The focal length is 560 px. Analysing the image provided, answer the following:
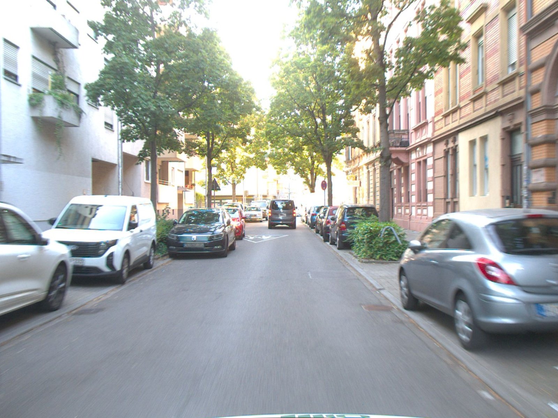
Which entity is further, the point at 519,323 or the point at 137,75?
the point at 137,75

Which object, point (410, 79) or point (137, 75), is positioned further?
point (137, 75)

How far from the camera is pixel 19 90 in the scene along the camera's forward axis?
17.8 metres

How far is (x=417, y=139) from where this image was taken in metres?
27.7

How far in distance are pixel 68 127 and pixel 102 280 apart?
10048 millimetres

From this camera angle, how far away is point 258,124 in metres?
51.9

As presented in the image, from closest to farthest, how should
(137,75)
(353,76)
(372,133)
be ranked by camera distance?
(353,76) → (137,75) → (372,133)

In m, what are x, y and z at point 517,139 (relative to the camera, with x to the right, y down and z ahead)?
(7.10, -1.98, 16.56)

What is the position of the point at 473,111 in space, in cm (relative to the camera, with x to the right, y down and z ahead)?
(686, -329, 1970)

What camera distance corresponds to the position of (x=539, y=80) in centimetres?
1456

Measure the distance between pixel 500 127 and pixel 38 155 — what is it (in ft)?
49.4

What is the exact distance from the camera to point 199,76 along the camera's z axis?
65.0ft

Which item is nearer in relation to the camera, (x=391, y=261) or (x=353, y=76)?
(x=391, y=261)

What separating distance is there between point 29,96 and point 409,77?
39.8ft

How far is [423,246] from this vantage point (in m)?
8.08

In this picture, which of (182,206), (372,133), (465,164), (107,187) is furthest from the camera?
(182,206)

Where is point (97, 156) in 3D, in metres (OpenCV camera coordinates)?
(-8.01, -2.21, 25.11)

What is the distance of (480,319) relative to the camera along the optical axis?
586 cm

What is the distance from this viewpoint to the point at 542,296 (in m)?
5.67

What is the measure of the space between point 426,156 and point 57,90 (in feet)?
52.4

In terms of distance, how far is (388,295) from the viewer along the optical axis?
33.6ft

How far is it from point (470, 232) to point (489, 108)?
13147 mm

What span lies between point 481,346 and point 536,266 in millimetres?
985
